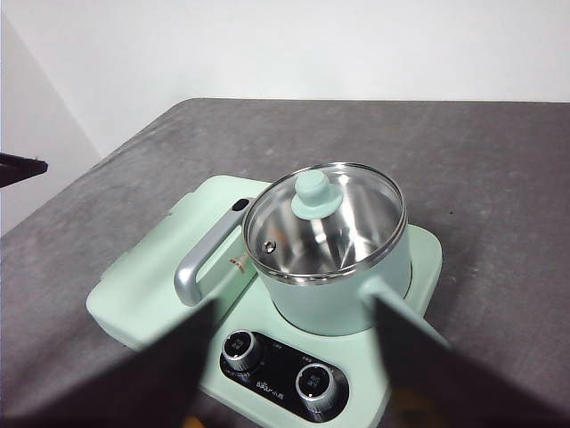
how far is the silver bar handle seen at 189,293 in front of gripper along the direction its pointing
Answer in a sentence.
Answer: Looking down the gripper's axis, the fingertips are behind the silver bar handle seen at 189,293 by 24.6 centimetres.
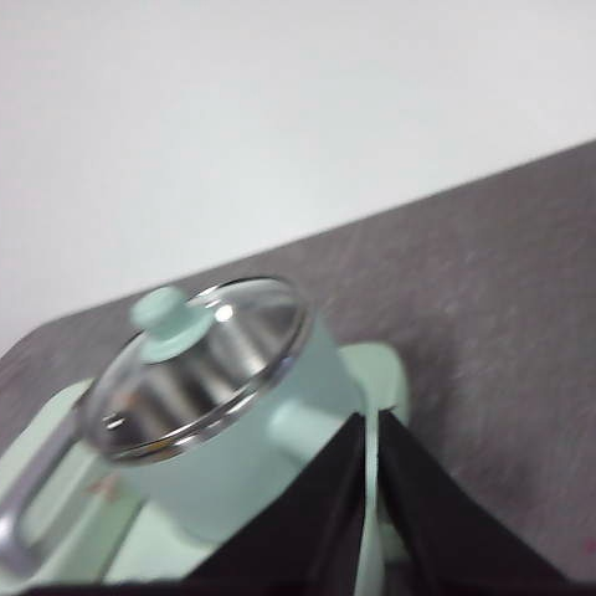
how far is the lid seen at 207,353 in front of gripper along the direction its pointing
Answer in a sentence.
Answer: Looking down the gripper's axis, the fingertips are behind the lid seen at 207,353 by 20.2 centimetres.
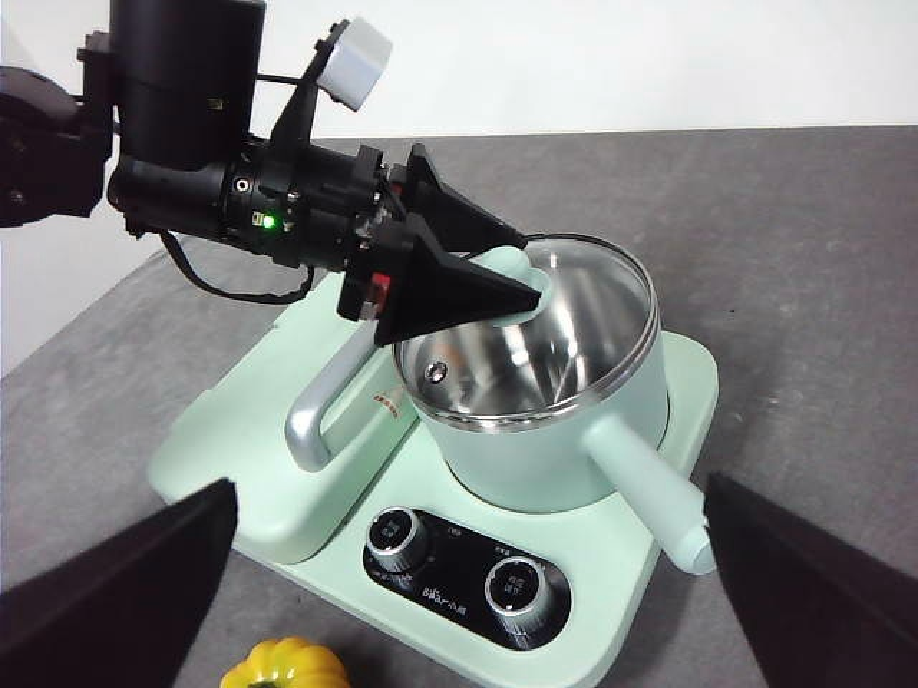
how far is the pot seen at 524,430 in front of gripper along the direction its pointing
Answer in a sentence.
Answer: Looking down the gripper's axis, the fingertips are behind the pot seen at 524,430 by 18.6 centimetres.
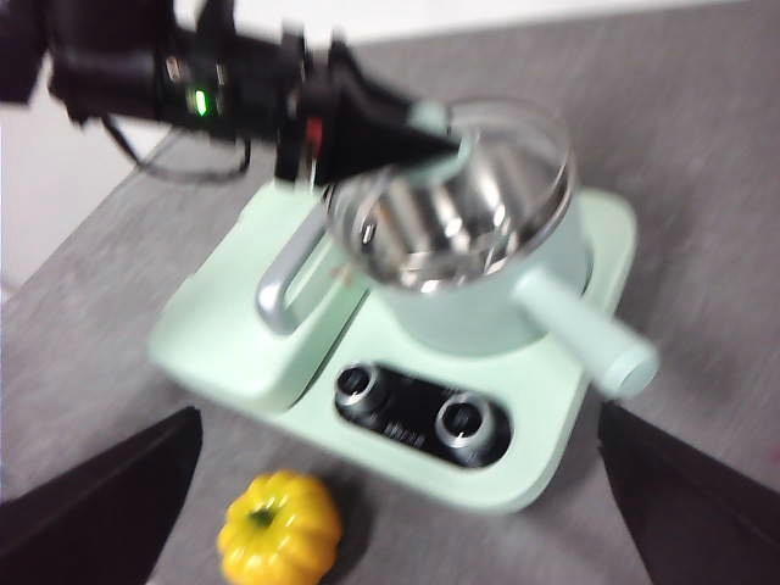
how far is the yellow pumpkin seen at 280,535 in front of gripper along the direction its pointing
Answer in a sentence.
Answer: Looking down the gripper's axis, the fingertips are behind the yellow pumpkin seen at 280,535 by 17.1 centimetres.
